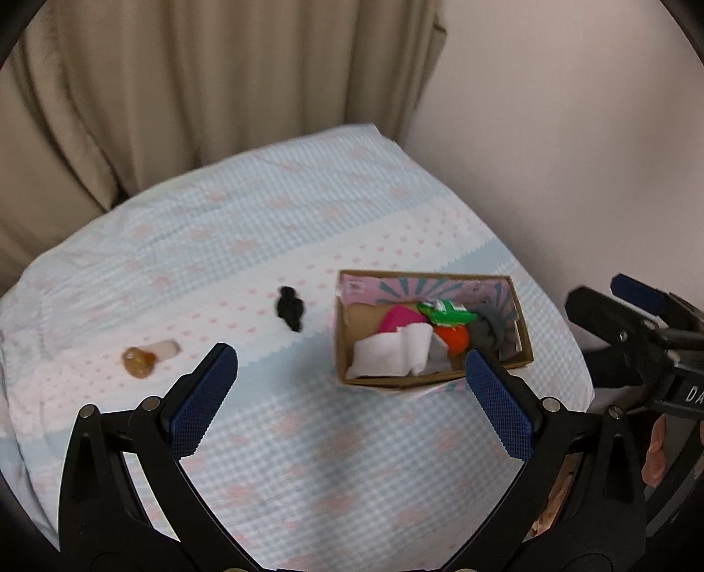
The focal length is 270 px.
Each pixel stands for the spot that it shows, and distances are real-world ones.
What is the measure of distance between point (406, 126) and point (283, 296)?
2.661ft

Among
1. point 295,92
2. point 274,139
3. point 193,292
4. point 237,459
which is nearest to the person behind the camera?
point 237,459

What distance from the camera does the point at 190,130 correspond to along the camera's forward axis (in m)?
0.64

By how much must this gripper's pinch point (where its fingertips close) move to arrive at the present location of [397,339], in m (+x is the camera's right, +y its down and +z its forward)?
(0.069, 0.065, 0.269)

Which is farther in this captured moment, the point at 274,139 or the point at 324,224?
the point at 274,139

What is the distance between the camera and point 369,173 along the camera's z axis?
0.69m

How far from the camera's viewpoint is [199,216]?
560mm

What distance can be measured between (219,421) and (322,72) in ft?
2.99

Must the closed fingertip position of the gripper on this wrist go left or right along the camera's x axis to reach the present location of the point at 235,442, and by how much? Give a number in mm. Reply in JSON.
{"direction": "left", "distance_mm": 180}

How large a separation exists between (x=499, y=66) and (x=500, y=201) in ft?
1.34

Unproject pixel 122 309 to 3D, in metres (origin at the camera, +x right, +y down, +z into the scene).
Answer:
(-0.475, 0.076, 0.413)

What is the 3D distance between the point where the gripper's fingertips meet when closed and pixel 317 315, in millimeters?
352

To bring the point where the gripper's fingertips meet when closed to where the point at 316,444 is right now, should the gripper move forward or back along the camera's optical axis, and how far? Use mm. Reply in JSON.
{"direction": "forward", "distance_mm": 222}

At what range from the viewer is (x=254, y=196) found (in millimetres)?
600

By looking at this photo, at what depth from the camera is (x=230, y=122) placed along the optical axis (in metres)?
0.67

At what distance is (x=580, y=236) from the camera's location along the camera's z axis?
1.678 feet

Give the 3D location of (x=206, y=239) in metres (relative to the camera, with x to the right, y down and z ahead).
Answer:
(-0.317, -0.074, 0.533)

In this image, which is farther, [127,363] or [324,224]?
[324,224]

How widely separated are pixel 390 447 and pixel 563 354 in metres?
0.45

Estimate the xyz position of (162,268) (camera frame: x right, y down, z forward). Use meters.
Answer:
(-0.402, -0.011, 0.479)

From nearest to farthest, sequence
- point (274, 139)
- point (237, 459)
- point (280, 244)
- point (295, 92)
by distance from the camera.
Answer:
point (237, 459)
point (280, 244)
point (295, 92)
point (274, 139)

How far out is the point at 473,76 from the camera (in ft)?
1.90

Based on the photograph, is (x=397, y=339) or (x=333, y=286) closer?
(x=397, y=339)

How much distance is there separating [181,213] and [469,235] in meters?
0.70

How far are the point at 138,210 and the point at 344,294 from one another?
555 mm

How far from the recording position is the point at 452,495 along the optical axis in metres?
0.31

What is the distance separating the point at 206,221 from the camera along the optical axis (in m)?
0.56
